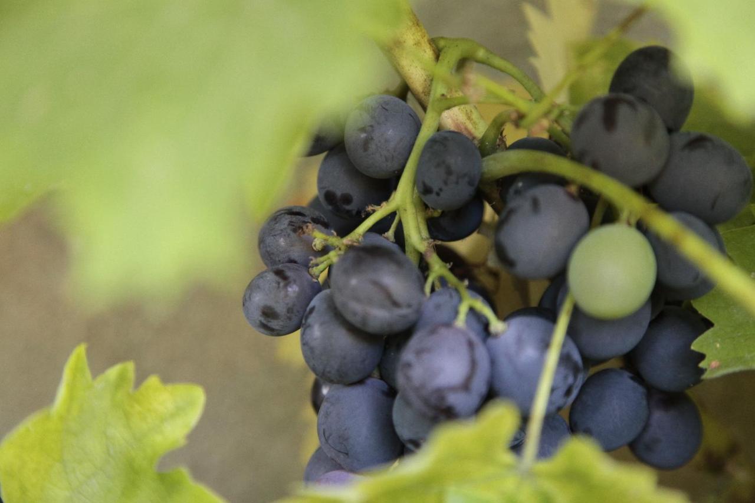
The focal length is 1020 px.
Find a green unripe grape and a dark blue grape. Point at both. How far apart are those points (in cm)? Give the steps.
Green unripe grape: at (611, 271), depth ~ 15.5 cm
Dark blue grape: at (703, 178), depth ~ 16.8 cm
Offset across the image ~ 2.4 cm
Depth offset = 16.8 - 15.5 = 1.3 cm
Distance = sqrt(offset across the image**2 + depth offset**2) = sqrt(2.4**2 + 1.3**2) = 2.7 cm
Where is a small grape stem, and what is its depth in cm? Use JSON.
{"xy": [545, 386], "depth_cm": 15.3}
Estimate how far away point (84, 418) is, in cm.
19.4
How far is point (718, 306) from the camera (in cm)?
19.1
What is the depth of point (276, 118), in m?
0.122
